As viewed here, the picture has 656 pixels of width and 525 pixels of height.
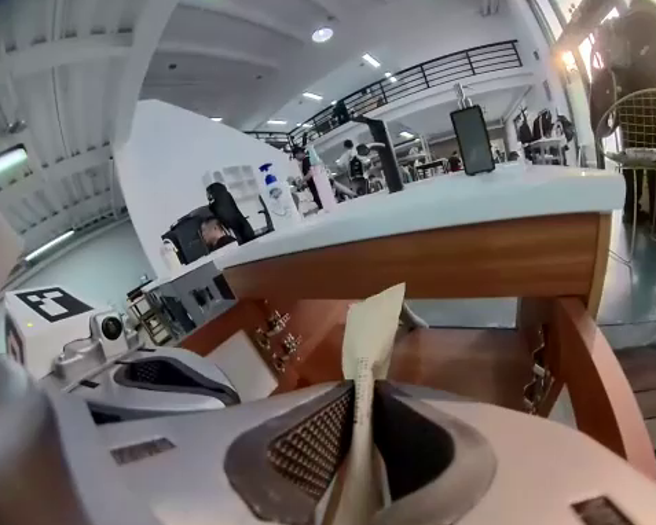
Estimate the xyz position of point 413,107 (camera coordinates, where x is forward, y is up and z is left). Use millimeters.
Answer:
(4618, 4223, -2091)

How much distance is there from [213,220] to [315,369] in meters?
1.859

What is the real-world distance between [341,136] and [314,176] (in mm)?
6691

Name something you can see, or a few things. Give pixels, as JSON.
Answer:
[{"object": "packet", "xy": [372, 331]}]

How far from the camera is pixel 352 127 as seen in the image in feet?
18.954

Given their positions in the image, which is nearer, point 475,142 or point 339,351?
point 475,142

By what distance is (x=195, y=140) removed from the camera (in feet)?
11.328

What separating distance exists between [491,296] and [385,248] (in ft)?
0.348

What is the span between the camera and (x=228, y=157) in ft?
13.018

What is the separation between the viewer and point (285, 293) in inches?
12.78

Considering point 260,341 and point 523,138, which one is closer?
point 260,341

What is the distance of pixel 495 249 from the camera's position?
128 millimetres

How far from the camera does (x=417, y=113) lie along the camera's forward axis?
4.802m

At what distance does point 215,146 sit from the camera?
375.5 centimetres

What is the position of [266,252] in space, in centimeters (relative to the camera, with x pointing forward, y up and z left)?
(30.3, 1.5, 8.9)

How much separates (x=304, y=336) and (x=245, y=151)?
15.920ft

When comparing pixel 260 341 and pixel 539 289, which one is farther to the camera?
pixel 260 341

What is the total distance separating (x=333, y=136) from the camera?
6236 mm
